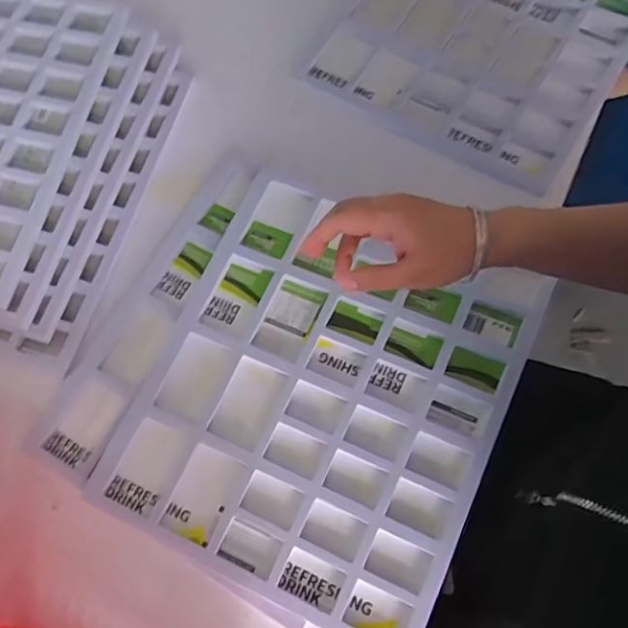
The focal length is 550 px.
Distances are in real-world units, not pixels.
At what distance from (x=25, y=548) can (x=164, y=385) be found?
0.219 m

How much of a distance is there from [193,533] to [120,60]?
0.577 meters

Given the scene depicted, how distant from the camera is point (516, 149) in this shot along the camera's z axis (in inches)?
26.90

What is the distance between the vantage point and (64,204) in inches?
25.32

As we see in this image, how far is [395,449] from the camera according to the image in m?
0.539

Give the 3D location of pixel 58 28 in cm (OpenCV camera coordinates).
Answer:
(-31.9, -34.8, 70.4)

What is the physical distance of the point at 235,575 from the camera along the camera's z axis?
0.489 metres

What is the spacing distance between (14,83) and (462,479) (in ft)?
2.277

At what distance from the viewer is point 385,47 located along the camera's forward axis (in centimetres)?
74.4

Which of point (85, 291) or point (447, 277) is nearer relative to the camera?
point (447, 277)

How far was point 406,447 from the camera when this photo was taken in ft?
1.771

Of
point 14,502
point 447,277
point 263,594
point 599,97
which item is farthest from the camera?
point 599,97

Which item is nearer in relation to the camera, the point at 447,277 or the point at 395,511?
the point at 447,277

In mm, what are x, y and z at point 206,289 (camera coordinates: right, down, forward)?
(-125, -25, 628)

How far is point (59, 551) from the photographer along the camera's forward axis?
0.510 metres

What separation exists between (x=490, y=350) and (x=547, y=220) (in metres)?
0.182

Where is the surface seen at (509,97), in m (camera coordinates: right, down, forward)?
(0.225, -0.247, 0.712)

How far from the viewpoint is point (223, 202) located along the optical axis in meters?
0.683

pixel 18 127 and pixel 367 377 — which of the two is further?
pixel 18 127

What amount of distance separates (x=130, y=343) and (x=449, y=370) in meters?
0.345

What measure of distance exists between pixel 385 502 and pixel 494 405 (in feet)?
0.470

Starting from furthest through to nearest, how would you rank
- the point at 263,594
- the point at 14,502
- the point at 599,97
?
the point at 599,97 > the point at 14,502 > the point at 263,594

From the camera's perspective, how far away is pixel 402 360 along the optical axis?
575mm
